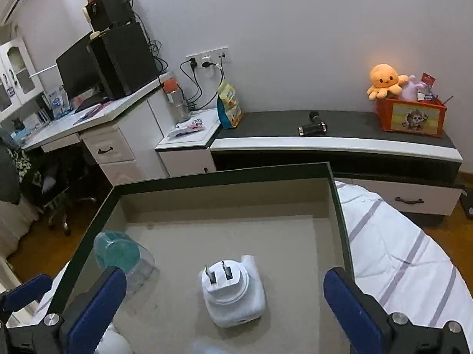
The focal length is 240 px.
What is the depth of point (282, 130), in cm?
101.7
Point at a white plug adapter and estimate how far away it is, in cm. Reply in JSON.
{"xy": [232, 294], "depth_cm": 16.0}
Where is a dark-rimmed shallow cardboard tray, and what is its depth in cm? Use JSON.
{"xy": [337, 215], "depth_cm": 19.0}
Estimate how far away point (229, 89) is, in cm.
110.3
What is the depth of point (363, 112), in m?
0.98
